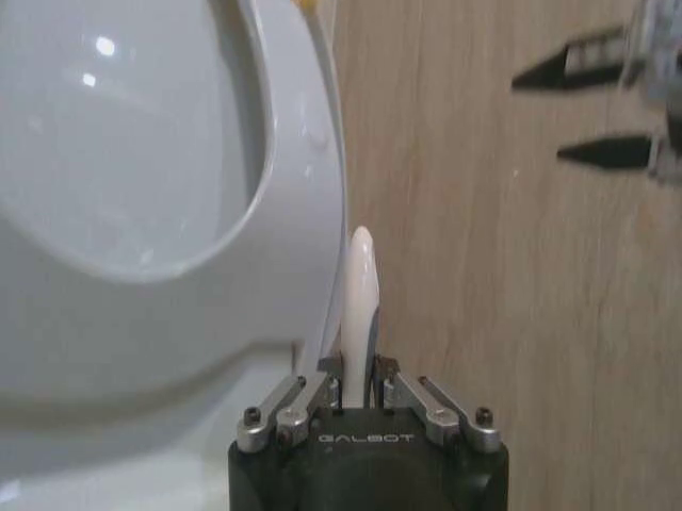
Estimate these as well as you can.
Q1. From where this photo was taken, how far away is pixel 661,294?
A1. 16.4 inches

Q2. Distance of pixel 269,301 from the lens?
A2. 11.2 inches

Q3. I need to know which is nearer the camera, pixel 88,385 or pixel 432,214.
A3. Pixel 88,385

